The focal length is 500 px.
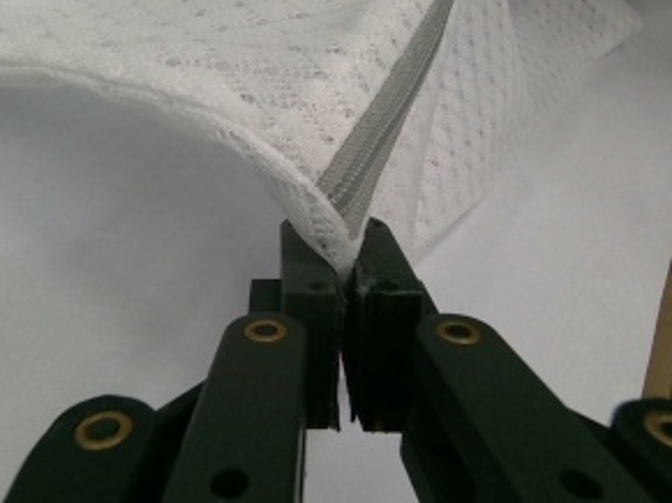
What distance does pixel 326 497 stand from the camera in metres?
0.127

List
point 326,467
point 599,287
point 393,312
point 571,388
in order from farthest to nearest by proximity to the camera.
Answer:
point 599,287 → point 571,388 → point 326,467 → point 393,312

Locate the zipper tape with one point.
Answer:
(391,121)

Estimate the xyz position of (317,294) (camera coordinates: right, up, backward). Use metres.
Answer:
(-0.003, -0.007, -0.080)

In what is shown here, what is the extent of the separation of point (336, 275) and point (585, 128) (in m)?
0.190

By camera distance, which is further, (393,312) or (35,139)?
(35,139)

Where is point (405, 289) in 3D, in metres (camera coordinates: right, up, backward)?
(0.010, -0.006, -0.078)

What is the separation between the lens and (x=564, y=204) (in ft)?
0.686

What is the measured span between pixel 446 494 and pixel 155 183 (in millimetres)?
98

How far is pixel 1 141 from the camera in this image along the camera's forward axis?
0.111 meters

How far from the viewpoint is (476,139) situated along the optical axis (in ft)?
0.603

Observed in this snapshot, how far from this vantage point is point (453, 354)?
7.0 centimetres

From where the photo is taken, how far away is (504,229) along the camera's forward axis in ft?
0.618

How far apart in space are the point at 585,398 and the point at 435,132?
0.346ft

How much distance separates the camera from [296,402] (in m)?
0.060

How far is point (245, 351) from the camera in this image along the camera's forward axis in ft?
0.226

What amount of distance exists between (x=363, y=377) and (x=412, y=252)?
8.3 cm

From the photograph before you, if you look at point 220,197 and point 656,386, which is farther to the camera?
point 656,386
